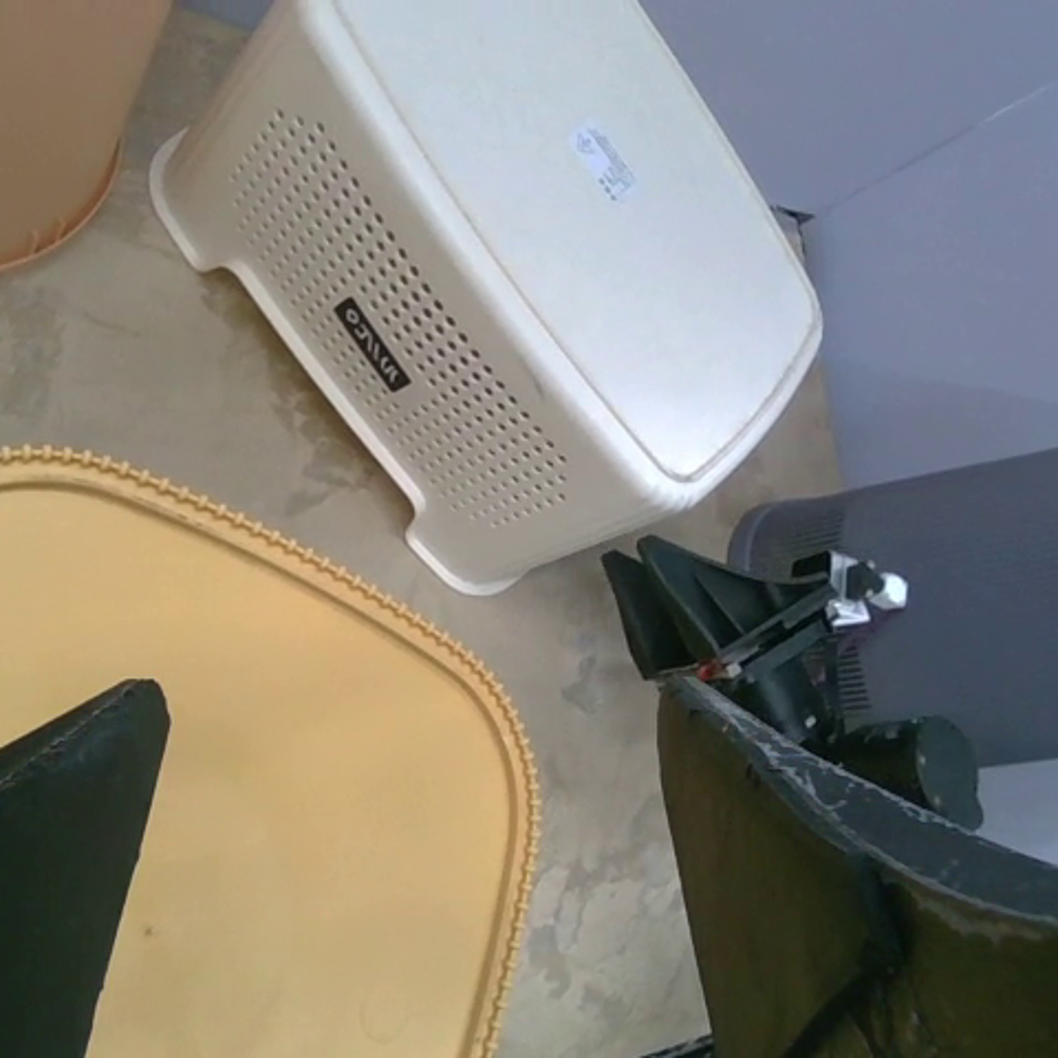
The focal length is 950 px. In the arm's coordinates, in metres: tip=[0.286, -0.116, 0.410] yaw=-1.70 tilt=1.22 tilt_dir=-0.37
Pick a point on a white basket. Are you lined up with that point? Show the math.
White basket: pixel (452, 175)
Going straight down, the gripper lands at: (201, 743)
Error right in the picture ≈ 0.129 m
Error up in the picture ≈ 0.284 m
Picture right, in the arm's axes = (cos(yaw), sin(yaw)) = (cos(-1.70), sin(-1.70)) = (-0.129, -0.992)
Picture up, in the arm's axes = (-sin(yaw), cos(yaw)) = (0.992, -0.129)
Move = error right * picture right + error up * picture up = 0.129 * (-0.129, -0.992) + 0.284 * (0.992, -0.129) = (0.265, -0.165) m
Goal = tip + move = (0.286, -0.116) + (0.265, -0.165) = (0.551, -0.281) m
Length of the move = sqrt(0.265^2 + (-0.165)^2) = 0.312 m
Lined up (within 0.02 m)? 0.312 >= 0.02, so no
